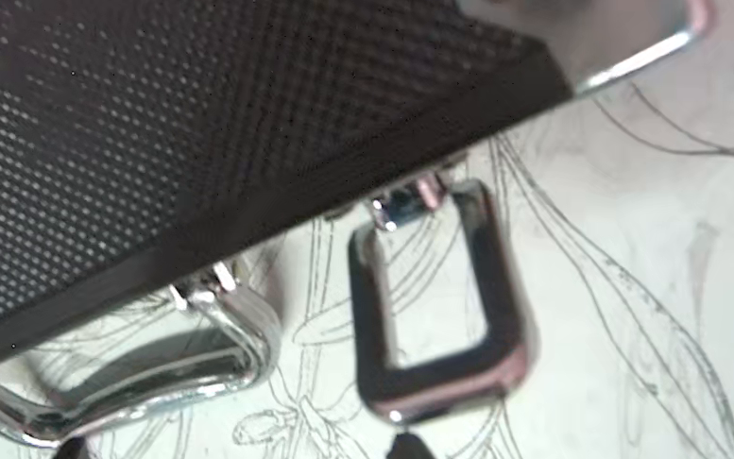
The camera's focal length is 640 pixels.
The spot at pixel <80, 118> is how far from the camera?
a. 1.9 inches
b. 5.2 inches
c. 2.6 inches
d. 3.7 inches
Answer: d
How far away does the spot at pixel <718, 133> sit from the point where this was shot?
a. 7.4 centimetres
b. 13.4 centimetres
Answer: b
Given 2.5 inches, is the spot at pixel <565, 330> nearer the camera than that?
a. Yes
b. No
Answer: b
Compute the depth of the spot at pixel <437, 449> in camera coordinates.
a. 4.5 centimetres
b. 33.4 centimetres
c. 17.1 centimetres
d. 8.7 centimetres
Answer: c
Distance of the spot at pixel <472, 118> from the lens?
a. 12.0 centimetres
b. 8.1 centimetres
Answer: b
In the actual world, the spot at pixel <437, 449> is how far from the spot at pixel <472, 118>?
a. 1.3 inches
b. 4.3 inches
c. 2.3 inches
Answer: b
